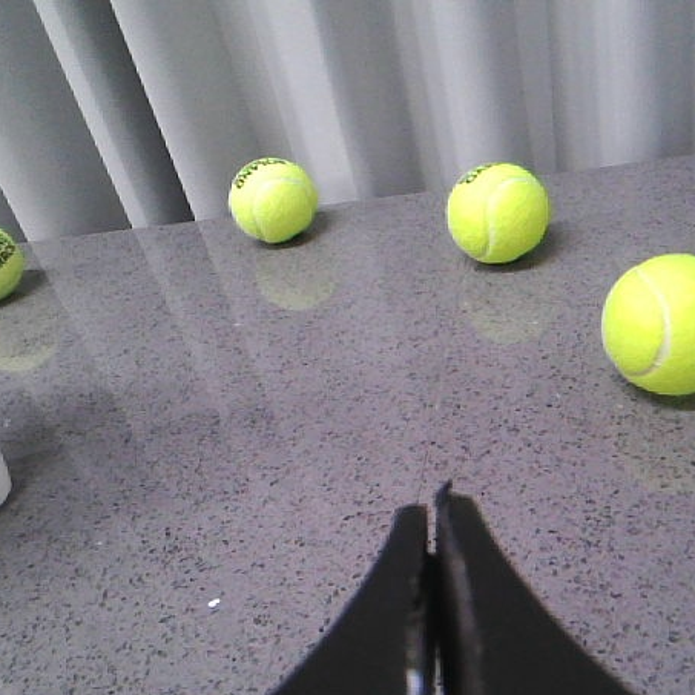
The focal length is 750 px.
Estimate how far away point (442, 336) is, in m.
0.453
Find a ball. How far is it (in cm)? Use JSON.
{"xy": [678, 310], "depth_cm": 33.3}
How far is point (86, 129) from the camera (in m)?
0.707
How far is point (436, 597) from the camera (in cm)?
8.9
